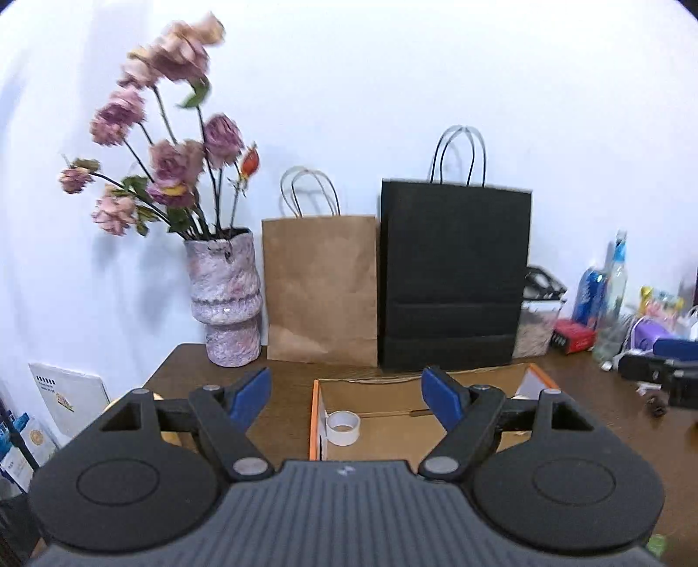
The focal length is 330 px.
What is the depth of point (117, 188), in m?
0.384
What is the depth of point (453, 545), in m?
0.037
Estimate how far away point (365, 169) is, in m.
0.563
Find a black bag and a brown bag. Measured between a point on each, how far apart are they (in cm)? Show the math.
Black bag: pixel (454, 244), depth: about 50.2 cm
Brown bag: pixel (318, 261), depth: about 55.9 cm
Gap across the image: about 22.3 cm
Depth gap = 55.9 - 50.2 = 5.7 cm
Total distance = sqrt(gap across the image^2 + depth gap^2) = sqrt(22.3^2 + 5.7^2) = 23.0 cm
